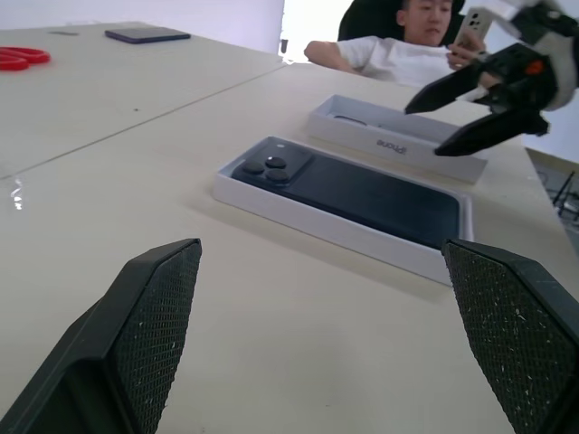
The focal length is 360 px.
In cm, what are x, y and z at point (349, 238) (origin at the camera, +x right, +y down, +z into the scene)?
(3.7, 1.2, 21.9)

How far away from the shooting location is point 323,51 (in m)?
1.001

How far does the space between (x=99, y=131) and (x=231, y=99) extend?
0.180 meters

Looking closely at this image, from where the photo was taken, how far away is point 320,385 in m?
0.142

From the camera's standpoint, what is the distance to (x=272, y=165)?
0.817ft

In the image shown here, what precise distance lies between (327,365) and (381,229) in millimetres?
95

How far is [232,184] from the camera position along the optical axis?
235 millimetres

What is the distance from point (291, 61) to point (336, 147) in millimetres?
476

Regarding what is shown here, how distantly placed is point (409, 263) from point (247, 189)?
0.110 meters

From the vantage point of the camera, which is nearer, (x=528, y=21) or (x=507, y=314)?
(x=507, y=314)

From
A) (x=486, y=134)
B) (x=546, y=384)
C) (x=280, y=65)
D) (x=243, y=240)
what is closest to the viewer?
(x=546, y=384)

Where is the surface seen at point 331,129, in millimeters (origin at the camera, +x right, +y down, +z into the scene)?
(44, -95, 380)

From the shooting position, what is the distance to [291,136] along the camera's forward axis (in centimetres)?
38.7

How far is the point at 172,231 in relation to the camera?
21.6cm

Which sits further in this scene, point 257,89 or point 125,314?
point 257,89

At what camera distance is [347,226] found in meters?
0.214

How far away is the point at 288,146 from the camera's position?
0.953ft

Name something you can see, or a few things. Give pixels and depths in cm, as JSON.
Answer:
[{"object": "seated person", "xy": [398, 54], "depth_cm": 100.4}]
